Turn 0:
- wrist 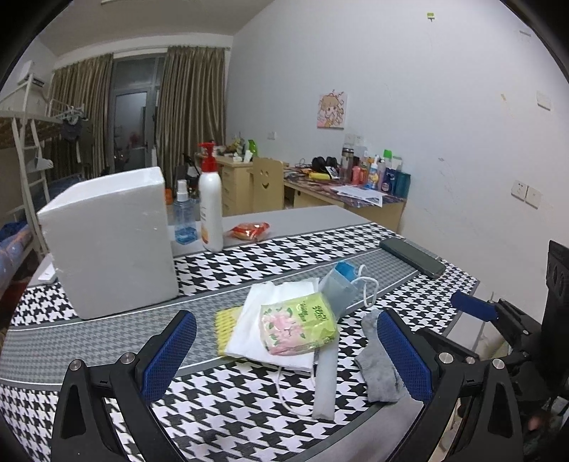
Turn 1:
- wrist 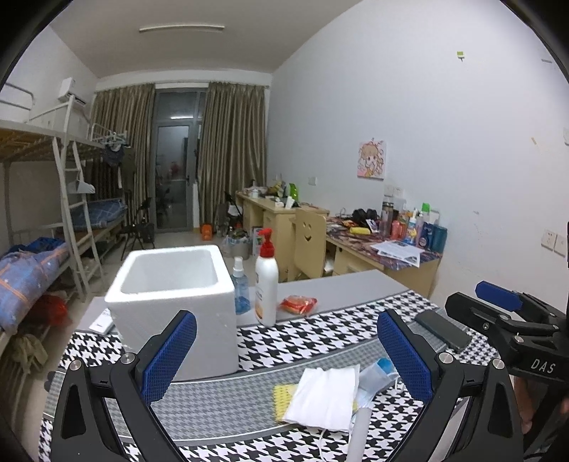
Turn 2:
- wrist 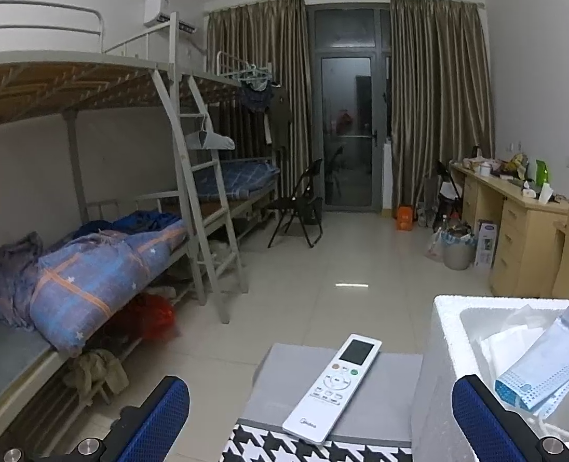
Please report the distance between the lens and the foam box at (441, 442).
About 16.0 cm
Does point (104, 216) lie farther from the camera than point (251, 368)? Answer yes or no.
Yes
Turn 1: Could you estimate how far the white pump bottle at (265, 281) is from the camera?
About 40.0 cm
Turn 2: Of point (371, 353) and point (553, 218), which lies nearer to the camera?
Point (371, 353)
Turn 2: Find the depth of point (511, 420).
About 6.2 cm
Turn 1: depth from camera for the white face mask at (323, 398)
About 23.8 cm
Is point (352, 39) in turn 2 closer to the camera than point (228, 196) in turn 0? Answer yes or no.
No
